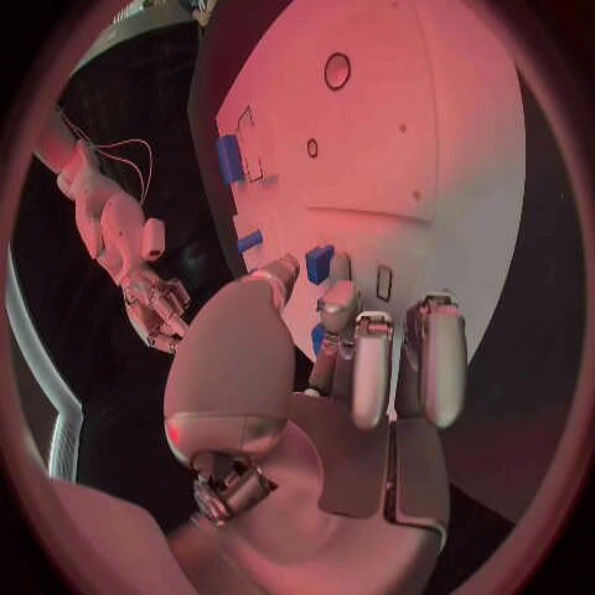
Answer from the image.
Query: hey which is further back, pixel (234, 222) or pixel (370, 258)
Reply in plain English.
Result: Pixel (234, 222) is deeper.
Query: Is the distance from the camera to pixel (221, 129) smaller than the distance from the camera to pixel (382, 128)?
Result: no
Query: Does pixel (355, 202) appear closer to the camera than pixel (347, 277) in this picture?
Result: yes
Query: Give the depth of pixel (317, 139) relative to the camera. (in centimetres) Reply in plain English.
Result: 11.2 centimeters, roughly.
